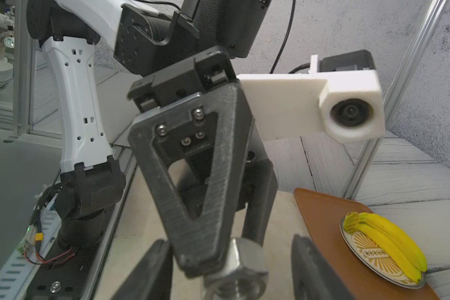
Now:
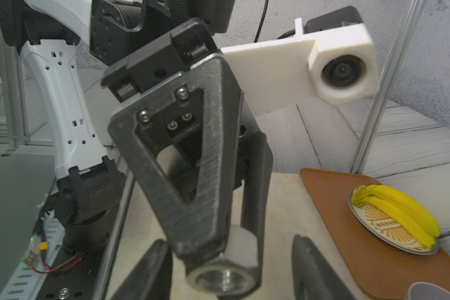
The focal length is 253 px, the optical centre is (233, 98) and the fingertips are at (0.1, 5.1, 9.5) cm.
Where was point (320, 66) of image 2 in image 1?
[330, 105]
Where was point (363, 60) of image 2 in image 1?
[371, 105]
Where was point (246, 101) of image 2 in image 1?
[256, 128]
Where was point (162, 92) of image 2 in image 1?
[180, 110]
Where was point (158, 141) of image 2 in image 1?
[171, 154]
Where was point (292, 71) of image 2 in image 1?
[302, 105]
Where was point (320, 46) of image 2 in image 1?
[331, 87]
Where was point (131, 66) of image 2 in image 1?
[156, 84]
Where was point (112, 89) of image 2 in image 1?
[136, 102]
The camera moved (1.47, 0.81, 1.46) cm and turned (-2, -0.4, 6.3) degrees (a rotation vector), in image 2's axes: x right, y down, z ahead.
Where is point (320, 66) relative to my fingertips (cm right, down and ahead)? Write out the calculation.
Match in image 1: (330, 105)
Lens distortion: small, but non-square pixels can throw off triangulation
Depth ≈ 13.2 cm
Right of the camera = (x − centre x) × depth / focal length = (320 − 233) × 13.2 / 253 = 4.5 cm
Down from the camera = (y − centre y) × depth / focal length = (66 − 98) × 13.2 / 253 = -1.7 cm
From the fingertips = (right, down, depth) − fingertips = (4.5, -1.7, 13.2) − (0.1, 5.1, 9.5) = (4.4, -6.8, 3.7) cm
Would the fingertips close on that exact spot? no
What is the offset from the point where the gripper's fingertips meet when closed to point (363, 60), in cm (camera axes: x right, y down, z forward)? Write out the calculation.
Match in image 1: (371, 105)
Lens distortion: small, but non-square pixels can throw off triangulation
Depth ≈ 13.1 cm
Right of the camera ≈ 6.7 cm
Down from the camera ≈ -1.8 cm
From the fingertips = (right, down, depth) − fingertips = (6.7, -1.8, 13.1) − (0.1, 5.1, 9.5) = (6.6, -6.9, 3.6) cm
Would the fingertips close on that exact spot? no
